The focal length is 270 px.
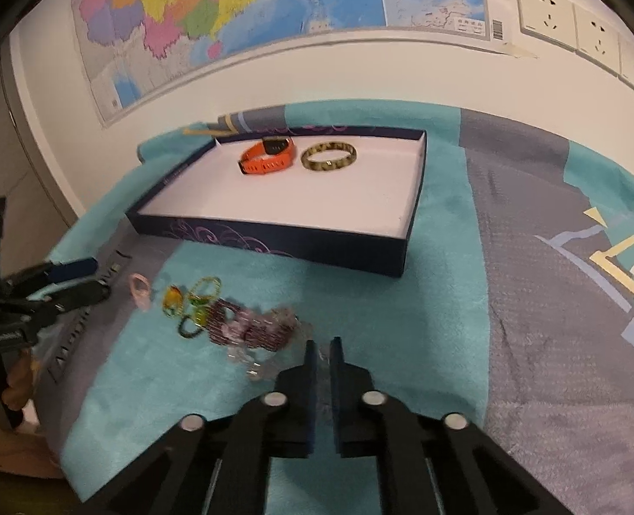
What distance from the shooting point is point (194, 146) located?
0.467 metres

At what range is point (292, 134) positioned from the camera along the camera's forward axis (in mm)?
313

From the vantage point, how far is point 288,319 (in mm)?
144

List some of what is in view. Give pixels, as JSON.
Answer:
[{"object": "pink ring", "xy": [140, 291]}]

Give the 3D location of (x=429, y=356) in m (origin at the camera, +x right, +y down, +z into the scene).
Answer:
(0.058, 0.050, 0.120)

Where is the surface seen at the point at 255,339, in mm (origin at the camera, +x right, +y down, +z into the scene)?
(-34, 45, 137)

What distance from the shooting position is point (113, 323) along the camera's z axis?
0.175 metres

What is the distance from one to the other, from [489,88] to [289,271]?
13.66 inches

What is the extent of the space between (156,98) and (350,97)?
16.87 inches

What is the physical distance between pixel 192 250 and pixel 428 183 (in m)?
0.224

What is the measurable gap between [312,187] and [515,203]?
0.196m

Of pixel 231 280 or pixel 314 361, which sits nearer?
pixel 314 361

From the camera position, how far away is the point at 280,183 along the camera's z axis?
0.868 ft

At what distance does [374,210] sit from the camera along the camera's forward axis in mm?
209

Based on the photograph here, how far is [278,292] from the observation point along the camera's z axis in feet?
0.550

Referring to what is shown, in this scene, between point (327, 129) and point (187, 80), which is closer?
point (327, 129)

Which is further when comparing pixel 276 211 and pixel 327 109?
pixel 327 109

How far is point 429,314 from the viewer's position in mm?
137
